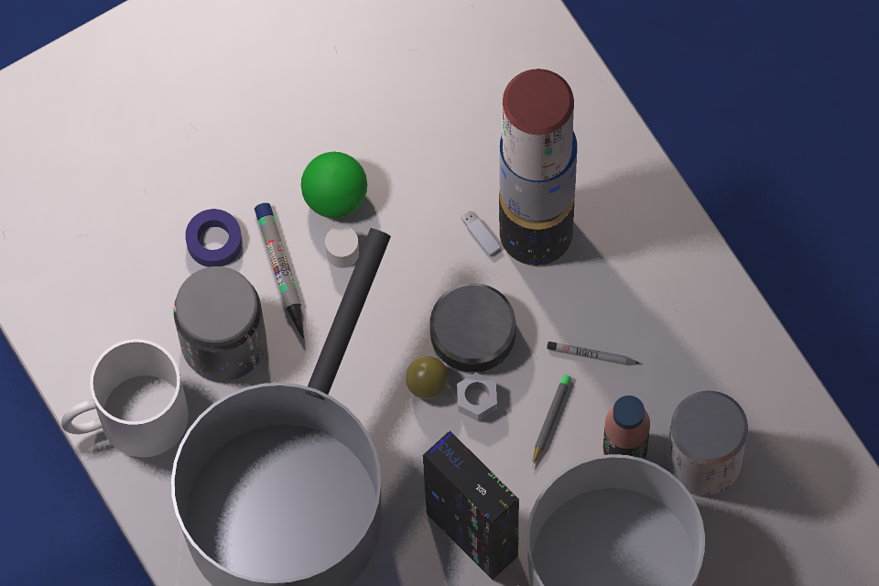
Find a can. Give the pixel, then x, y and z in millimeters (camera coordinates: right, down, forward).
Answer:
(537, 124), at (90, -155, 3516)

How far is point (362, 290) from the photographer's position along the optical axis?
3686 mm

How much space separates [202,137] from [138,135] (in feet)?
0.214

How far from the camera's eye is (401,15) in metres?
3.931

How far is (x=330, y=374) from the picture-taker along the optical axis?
3.675 metres

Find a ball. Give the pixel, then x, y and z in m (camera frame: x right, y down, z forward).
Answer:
(334,185), at (-0.104, -0.107, 3.798)

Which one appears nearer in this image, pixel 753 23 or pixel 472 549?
pixel 472 549

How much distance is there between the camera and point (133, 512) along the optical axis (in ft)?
12.308

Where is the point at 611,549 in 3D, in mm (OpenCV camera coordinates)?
(167, 250, 3727)

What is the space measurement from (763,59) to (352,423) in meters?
1.358

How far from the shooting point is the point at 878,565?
372.1 centimetres

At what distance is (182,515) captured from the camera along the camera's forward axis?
12.146 feet

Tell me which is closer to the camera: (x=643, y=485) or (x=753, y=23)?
(x=643, y=485)

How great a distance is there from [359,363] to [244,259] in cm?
16.1

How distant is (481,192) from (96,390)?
0.447m

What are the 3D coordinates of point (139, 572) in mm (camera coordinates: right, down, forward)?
(-364, 340, 4648)

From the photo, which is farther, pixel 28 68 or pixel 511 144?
pixel 28 68

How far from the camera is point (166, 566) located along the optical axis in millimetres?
3732

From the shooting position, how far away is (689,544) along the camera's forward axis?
146.74 inches
